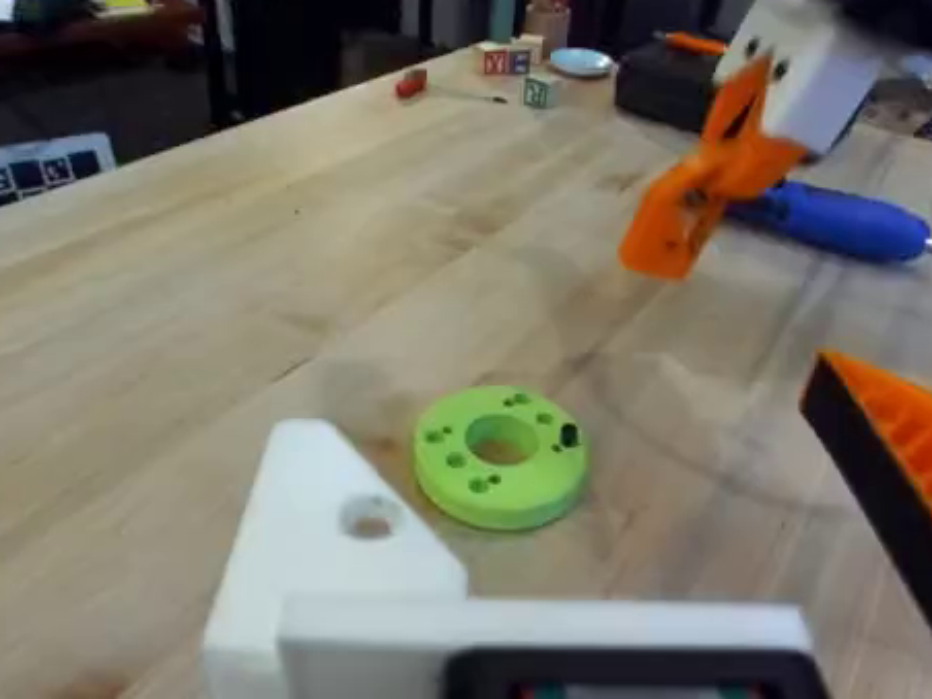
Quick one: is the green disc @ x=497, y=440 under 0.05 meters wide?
Nope.
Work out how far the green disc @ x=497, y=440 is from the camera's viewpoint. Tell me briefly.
Looking through the camera, the green disc @ x=497, y=440 is about 0.403 meters away.
